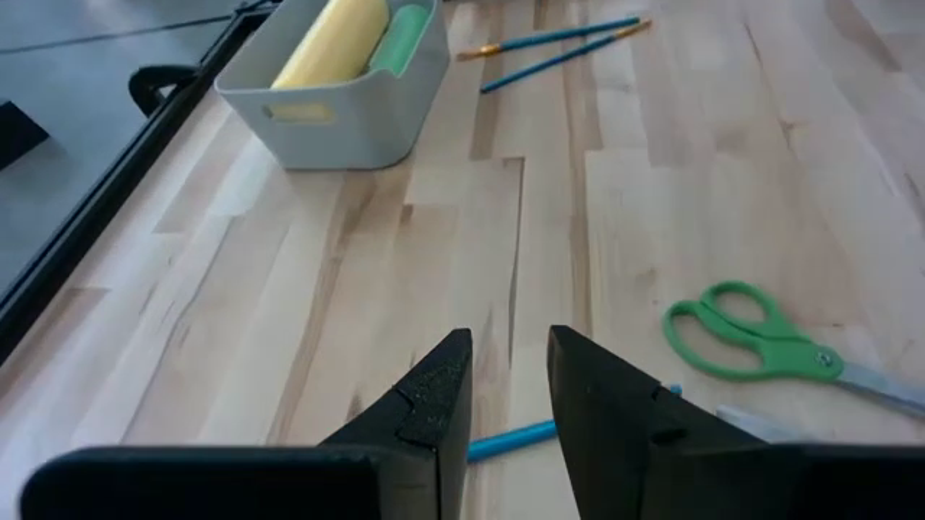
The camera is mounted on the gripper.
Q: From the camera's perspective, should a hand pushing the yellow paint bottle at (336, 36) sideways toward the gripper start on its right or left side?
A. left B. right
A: A. left
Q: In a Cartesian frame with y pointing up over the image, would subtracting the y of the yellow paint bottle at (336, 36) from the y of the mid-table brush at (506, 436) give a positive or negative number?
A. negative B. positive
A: A. negative
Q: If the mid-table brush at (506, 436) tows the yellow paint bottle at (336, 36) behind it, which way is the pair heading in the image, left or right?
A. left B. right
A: B. right
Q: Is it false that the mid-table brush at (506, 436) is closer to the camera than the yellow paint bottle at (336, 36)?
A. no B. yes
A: A. no
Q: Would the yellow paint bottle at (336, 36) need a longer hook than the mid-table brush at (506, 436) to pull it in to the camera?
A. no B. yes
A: B. yes
